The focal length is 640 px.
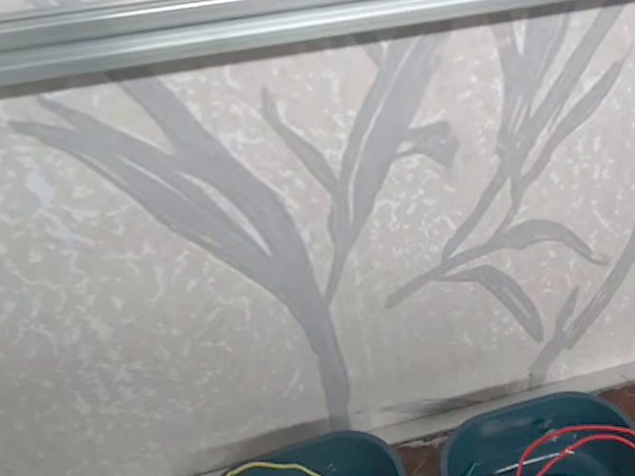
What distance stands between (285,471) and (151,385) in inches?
5.31

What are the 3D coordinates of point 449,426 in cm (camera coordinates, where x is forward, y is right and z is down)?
(61.9, 13.3, 17.3)

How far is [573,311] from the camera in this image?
1.979 feet

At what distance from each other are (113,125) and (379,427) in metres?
0.369

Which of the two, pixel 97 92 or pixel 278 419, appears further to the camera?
pixel 278 419

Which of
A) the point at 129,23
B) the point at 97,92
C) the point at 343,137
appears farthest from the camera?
the point at 343,137

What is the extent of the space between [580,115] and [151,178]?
1.083 ft

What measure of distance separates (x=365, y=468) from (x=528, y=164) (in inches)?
10.70

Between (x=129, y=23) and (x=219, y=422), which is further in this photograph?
(x=219, y=422)

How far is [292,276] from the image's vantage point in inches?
21.15

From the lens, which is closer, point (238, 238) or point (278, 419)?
point (238, 238)

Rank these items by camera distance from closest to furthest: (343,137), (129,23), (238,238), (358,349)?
1. (129,23)
2. (343,137)
3. (238,238)
4. (358,349)

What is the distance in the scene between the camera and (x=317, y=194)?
0.500 m

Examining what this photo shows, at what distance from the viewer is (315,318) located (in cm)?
56.4

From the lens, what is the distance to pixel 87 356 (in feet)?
1.804

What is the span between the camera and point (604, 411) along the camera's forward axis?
0.512 m

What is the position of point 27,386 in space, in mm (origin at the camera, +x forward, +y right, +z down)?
(556, -227, 112)

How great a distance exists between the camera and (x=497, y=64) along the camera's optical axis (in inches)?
18.23

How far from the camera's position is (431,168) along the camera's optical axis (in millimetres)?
502

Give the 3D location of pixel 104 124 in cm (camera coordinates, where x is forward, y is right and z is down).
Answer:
(45.1, -13.6, -7.0)

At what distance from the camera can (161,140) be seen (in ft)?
1.516

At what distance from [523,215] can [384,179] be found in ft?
0.432

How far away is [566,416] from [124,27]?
0.432 meters
